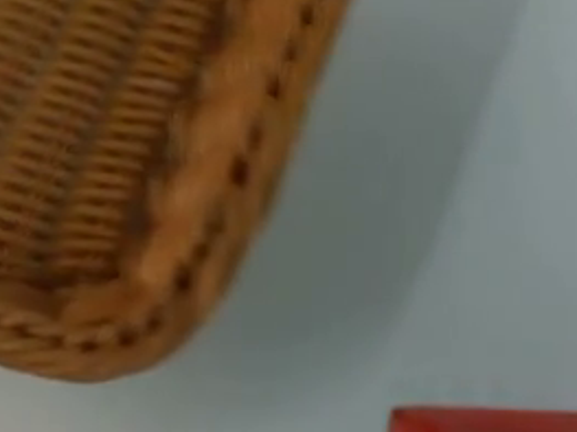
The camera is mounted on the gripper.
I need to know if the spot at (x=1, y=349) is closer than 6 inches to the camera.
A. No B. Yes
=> A
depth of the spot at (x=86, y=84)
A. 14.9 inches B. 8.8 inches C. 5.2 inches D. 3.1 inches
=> A
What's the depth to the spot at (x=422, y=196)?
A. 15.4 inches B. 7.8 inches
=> A
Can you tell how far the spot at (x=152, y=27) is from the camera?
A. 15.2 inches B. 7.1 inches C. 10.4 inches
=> A
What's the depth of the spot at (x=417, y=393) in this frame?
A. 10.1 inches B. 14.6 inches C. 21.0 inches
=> B
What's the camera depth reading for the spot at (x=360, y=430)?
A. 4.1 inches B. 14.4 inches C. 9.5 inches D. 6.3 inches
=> B
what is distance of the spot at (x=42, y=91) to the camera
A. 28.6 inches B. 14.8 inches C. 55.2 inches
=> B
